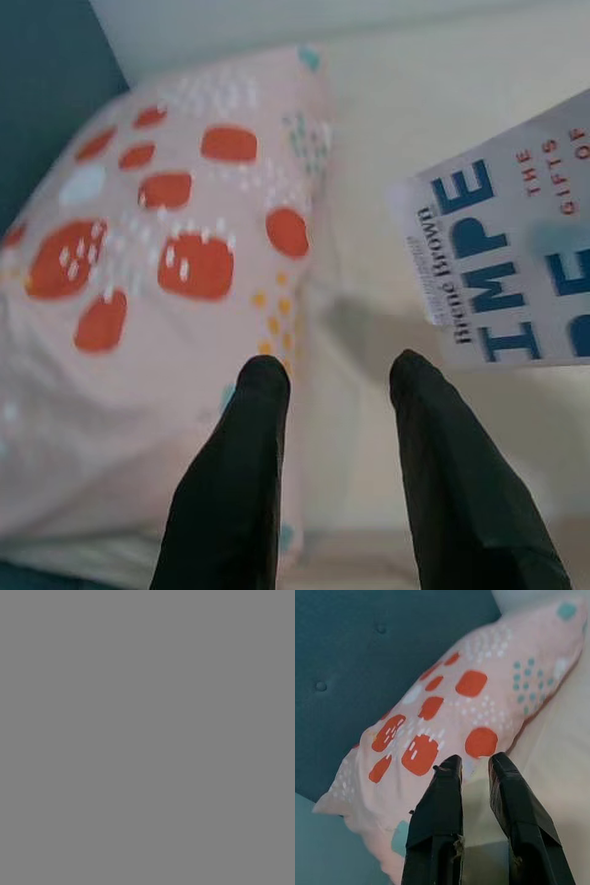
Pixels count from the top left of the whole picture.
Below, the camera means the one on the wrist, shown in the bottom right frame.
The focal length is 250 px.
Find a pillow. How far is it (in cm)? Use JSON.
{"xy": [469, 700], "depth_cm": 44.0}
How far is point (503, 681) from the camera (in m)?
0.444
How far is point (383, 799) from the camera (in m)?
0.420
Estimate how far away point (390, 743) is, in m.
0.481
